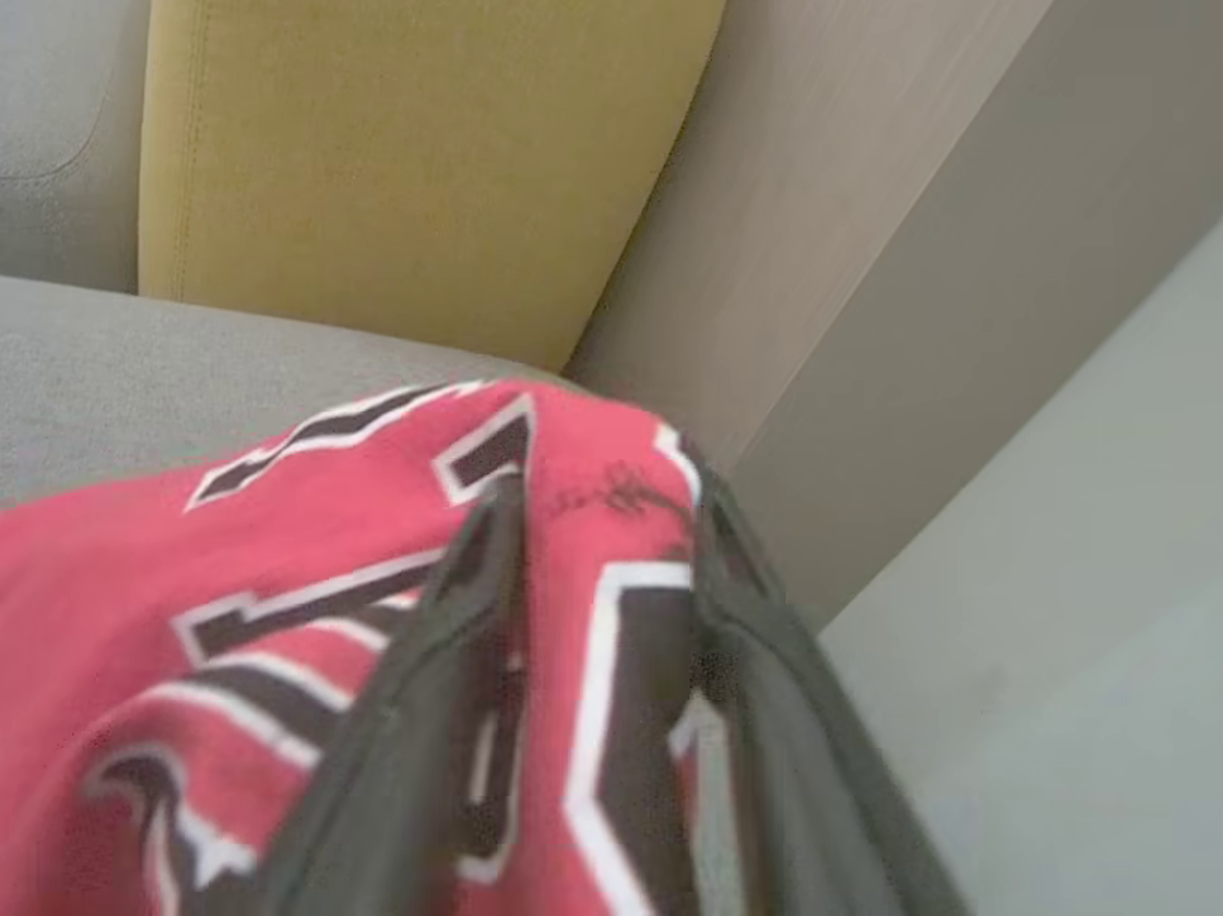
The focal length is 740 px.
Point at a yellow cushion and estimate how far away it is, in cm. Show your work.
Position in the image: (428, 75)
Endpoints: (148, 62), (690, 106)
Apparent span = √((690 − 148)² + (106 − 62)²) = 544 px
Physical span ≈ 30.8 cm
Depth = focal length × physical span ÷ apparent span = 740 × 30.8 ÷ 544 = 41.9 cm
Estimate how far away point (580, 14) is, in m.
0.398
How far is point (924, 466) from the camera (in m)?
0.515
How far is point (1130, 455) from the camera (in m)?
0.457
